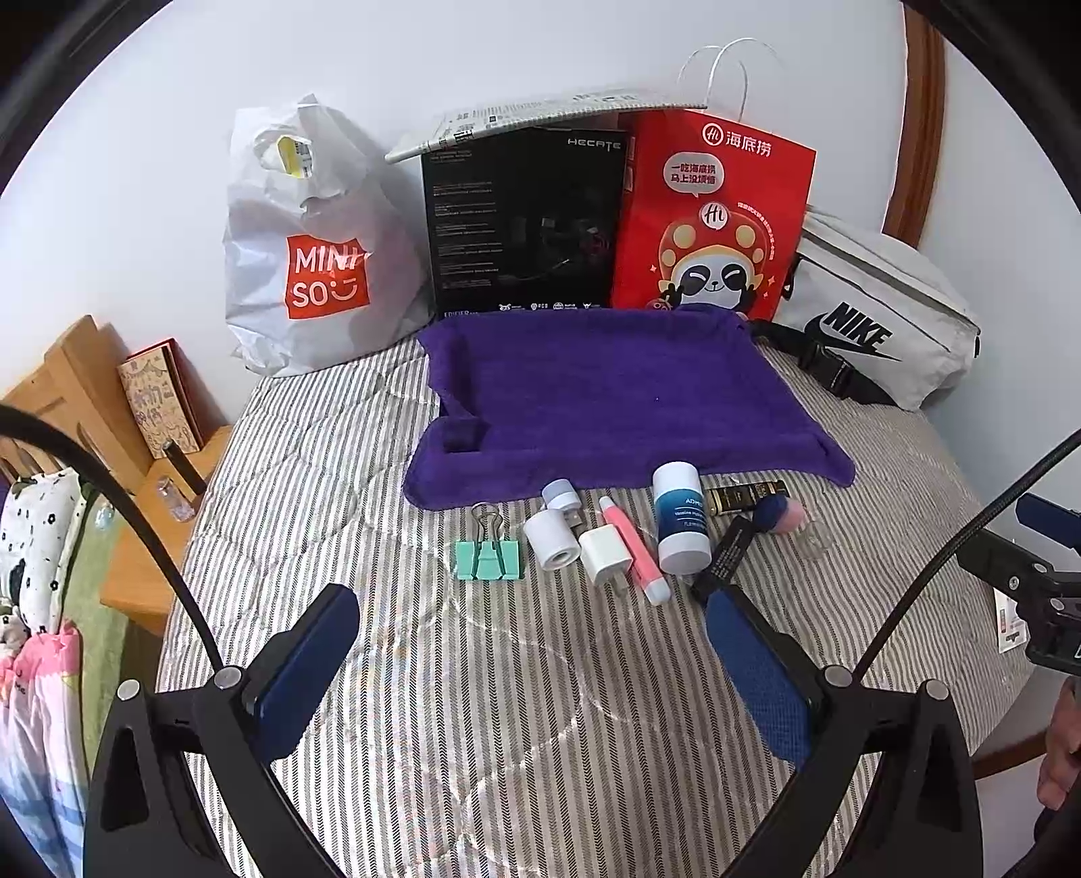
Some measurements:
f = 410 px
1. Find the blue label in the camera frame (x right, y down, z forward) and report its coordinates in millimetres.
(97, 32, 259)
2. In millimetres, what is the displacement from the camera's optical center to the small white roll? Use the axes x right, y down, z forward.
(12, 49, 258)
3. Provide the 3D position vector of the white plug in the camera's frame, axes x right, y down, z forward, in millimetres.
(46, 54, 250)
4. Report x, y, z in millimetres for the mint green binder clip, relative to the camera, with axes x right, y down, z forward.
(-29, 59, 264)
